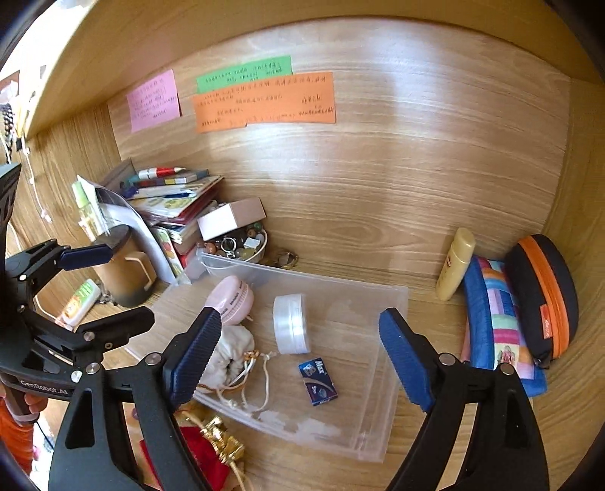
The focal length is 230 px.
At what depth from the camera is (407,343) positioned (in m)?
0.079

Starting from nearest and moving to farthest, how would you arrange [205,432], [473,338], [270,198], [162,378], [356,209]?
[162,378] → [205,432] → [473,338] → [356,209] → [270,198]

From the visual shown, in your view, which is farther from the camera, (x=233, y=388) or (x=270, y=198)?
(x=270, y=198)

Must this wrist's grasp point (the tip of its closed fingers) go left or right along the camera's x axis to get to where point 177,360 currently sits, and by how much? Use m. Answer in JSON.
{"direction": "left", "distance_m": 0.044}

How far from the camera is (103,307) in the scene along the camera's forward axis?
31.7 cm

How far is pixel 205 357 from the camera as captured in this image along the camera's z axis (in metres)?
0.087

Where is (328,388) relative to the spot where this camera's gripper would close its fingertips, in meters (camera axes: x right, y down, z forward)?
(0.029, 0.101, 0.075)

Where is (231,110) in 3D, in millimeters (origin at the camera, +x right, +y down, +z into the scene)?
(-91, -193, 269)

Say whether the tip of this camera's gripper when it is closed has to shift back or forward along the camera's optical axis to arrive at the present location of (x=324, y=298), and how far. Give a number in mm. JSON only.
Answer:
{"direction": "forward", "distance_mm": 127}

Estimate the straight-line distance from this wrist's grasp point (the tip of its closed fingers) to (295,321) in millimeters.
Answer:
91

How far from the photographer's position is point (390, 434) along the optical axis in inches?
6.42

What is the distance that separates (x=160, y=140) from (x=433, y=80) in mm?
427

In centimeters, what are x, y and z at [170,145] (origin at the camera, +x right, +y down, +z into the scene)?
(-22.4, -18.5, 33.6)

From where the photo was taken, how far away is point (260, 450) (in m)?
0.164

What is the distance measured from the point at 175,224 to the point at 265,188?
0.459 feet

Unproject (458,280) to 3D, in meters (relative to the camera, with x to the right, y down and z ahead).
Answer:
(0.205, 0.038, 0.246)

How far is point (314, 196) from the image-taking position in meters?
0.314

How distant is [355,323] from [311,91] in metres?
0.282

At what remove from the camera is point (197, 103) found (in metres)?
0.272

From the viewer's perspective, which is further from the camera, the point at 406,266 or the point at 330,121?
the point at 406,266

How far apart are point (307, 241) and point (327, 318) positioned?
131mm

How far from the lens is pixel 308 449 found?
0.537 feet

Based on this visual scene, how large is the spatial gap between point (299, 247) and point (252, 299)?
0.135m

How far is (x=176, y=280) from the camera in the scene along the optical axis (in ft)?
1.148

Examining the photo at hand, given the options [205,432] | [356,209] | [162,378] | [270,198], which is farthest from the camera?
[270,198]

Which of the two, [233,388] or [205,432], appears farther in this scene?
[233,388]

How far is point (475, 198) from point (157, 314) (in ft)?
1.578
